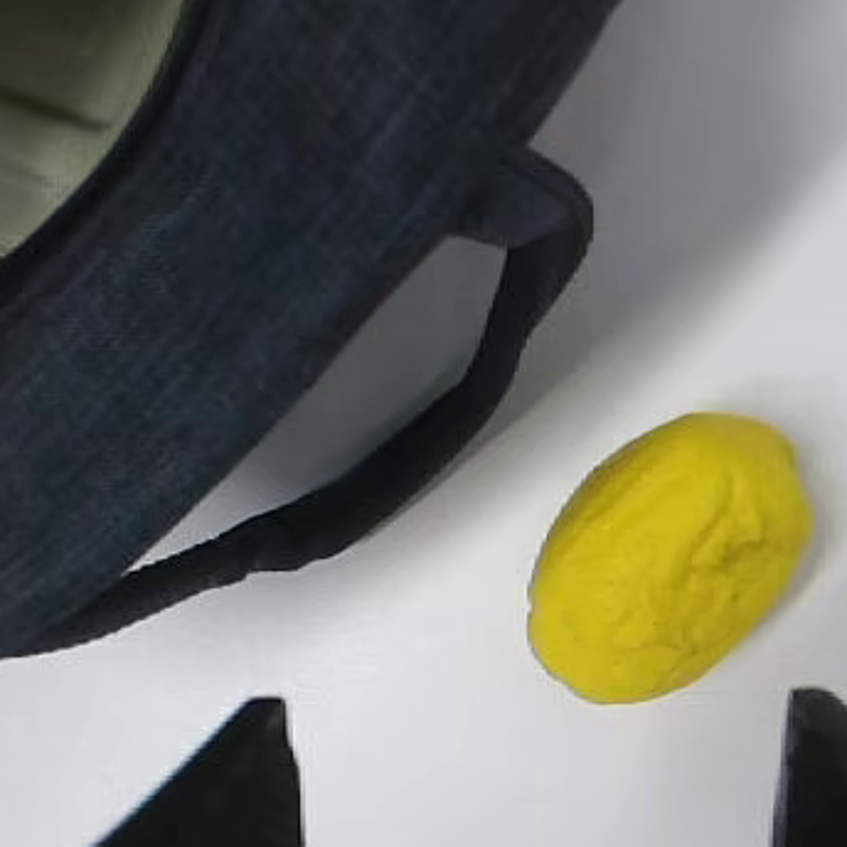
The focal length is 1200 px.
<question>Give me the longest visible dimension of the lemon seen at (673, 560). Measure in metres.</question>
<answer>0.070 m</answer>
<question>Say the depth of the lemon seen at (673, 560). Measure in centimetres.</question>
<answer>23.3 cm</answer>
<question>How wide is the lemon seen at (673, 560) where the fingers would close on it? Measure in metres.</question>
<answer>0.047 m</answer>
